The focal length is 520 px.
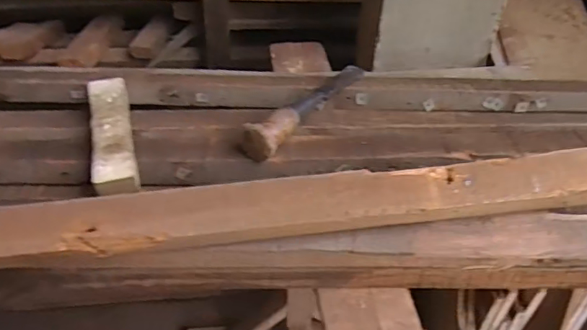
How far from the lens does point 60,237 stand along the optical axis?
532mm

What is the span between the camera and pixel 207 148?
67.6 cm

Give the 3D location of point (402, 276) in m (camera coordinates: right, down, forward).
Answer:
(0.124, 0.127, 0.598)

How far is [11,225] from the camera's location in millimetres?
523

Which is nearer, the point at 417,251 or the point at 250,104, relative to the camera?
the point at 417,251

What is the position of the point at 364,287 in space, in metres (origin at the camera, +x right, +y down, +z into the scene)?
(0.082, 0.141, 0.604)

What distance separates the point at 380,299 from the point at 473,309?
0.643 meters

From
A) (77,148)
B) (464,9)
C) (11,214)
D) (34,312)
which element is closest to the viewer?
(11,214)

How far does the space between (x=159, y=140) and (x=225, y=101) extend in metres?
0.106

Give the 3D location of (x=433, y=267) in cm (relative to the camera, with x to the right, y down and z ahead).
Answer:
(15.7, 11.5, 58.8)

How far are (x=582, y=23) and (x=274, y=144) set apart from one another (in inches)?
25.85

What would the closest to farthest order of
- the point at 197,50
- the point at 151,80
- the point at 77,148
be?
the point at 77,148
the point at 151,80
the point at 197,50

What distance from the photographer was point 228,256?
57.0 cm

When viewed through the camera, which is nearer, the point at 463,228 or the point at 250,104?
the point at 463,228

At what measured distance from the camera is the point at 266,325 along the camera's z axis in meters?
1.298

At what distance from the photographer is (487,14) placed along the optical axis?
860mm

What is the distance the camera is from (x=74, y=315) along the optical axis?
1.436 metres

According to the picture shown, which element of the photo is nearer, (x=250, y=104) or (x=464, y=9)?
(x=250, y=104)

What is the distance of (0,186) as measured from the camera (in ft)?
2.164

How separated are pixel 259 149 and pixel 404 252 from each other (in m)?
0.207

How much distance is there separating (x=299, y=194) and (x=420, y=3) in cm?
47.1

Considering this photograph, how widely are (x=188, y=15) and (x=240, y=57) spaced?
0.147 meters

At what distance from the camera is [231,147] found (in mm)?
674
